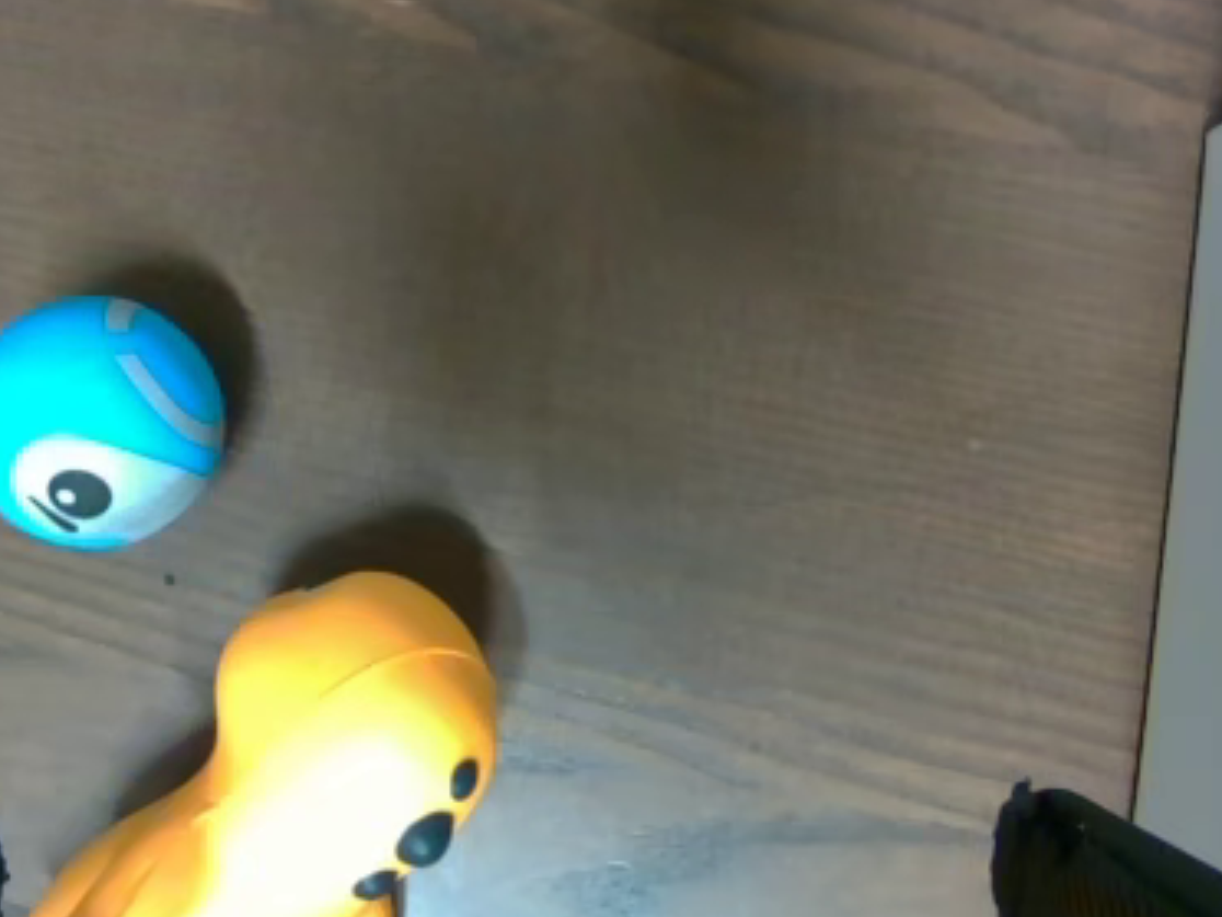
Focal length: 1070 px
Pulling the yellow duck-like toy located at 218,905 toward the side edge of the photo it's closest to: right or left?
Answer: left
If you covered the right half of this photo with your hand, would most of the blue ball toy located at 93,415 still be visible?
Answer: yes
